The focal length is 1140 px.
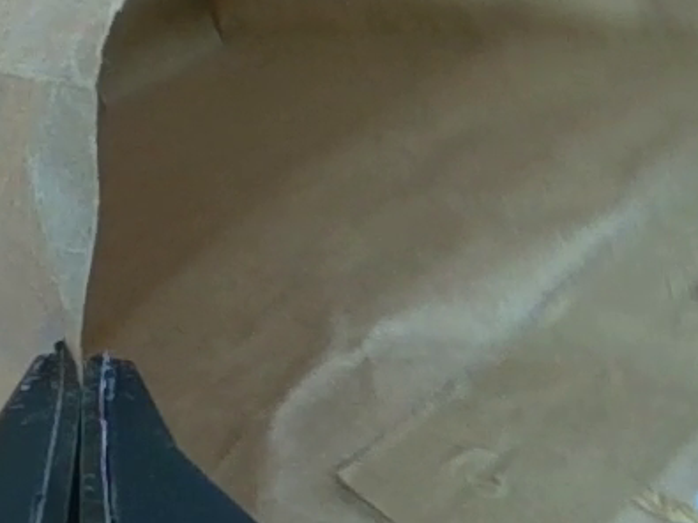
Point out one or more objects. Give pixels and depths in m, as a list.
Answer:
- brown paper bag [449,129]: 0.302 m

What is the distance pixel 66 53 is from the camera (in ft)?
0.41

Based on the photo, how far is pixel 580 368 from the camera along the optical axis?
0.798 ft

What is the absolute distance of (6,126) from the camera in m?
0.14

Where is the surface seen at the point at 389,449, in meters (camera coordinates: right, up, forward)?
(0.007, -0.037, 0.235)

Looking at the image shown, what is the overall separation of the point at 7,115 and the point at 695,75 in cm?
19.3

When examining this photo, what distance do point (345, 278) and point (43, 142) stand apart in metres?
0.14

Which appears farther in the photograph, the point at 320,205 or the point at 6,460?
the point at 320,205

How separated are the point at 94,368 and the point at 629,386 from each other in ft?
0.43

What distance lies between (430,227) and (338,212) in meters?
0.03

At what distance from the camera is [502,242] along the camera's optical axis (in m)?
0.26

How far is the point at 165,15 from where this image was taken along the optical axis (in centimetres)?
39.8

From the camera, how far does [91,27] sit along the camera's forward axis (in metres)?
0.13

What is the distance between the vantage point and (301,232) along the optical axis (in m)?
0.29

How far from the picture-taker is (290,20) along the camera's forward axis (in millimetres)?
377

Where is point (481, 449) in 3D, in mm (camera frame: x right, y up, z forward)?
(24, -36, 232)
